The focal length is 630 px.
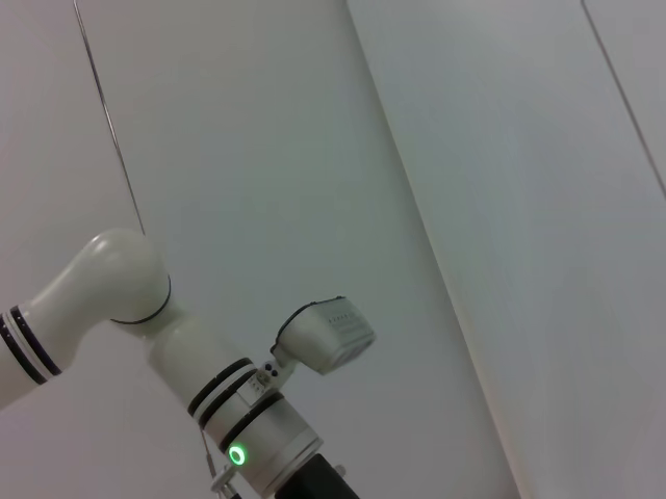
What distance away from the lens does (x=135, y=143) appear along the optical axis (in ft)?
2.772

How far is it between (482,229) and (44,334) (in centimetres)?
60.6

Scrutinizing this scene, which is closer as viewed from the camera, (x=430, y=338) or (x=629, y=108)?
(x=629, y=108)

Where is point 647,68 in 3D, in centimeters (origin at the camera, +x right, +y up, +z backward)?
(30.4, 18.1, -63.0)

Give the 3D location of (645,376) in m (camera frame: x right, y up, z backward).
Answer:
(0.346, -0.143, -0.721)

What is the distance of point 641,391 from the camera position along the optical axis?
730 mm

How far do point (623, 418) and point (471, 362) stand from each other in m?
0.243

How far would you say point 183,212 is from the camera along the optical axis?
2.786ft

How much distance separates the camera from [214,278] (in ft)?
2.778

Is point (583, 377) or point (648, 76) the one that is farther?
point (583, 377)

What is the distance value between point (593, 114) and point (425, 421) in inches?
18.67

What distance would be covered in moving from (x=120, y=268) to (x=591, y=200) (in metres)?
0.533

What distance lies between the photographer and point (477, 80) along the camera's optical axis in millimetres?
832

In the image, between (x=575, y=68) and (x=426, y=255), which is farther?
(x=426, y=255)

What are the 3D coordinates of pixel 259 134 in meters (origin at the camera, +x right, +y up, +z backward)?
(-0.116, 0.168, -0.907)

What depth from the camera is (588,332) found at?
0.775 meters

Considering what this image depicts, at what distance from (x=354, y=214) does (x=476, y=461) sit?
401 millimetres

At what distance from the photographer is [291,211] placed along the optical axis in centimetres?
90.2

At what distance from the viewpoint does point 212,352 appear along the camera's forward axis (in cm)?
48.4

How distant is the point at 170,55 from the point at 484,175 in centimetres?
46.4

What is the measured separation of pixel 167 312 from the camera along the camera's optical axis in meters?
0.488
